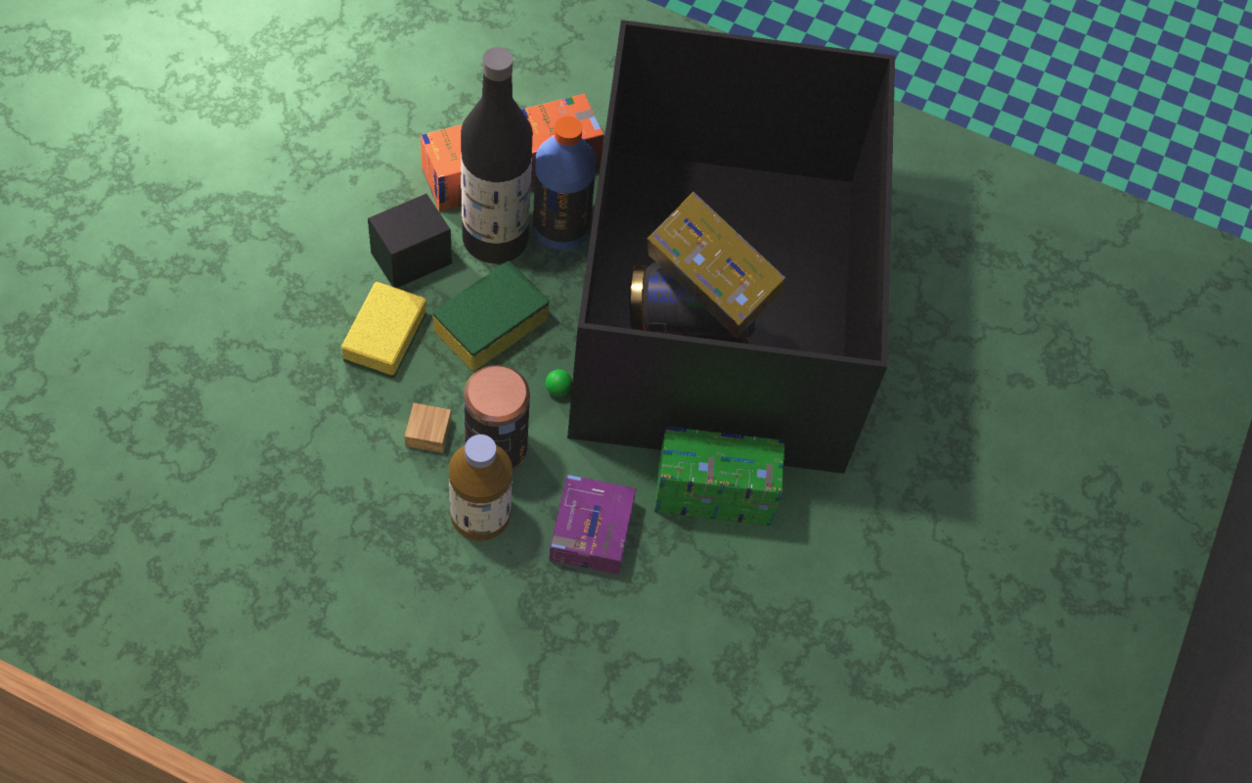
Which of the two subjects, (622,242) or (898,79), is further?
(898,79)

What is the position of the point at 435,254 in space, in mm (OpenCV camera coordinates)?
(-212, -152, 1852)

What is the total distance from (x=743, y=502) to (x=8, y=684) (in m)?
0.729

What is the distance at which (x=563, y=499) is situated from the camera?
1.708m

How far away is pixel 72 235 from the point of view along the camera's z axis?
1867mm

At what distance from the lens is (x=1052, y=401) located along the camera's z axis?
6.079 ft

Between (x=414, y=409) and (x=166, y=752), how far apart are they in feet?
1.729

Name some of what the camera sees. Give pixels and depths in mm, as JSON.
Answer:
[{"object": "sponge", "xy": [383, 330], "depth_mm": 1798}]

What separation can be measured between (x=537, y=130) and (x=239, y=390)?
0.451 m

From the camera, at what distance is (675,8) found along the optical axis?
9.593ft

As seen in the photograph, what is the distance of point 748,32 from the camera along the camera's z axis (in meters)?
2.908

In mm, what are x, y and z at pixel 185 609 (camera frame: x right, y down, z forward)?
(-438, 216, 1651)

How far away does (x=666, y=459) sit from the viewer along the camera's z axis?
1.691m

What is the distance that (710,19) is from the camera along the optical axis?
9.571 feet

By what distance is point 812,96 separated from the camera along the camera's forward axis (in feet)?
6.114

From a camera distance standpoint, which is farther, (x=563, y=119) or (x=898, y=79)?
(x=898, y=79)

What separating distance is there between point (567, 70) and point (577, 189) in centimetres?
28.9

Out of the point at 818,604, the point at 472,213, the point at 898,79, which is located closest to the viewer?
the point at 818,604
